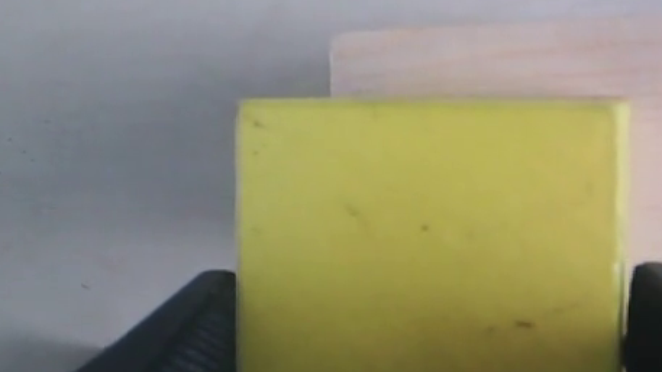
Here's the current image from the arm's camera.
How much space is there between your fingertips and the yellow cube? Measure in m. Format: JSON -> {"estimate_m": 0.022}
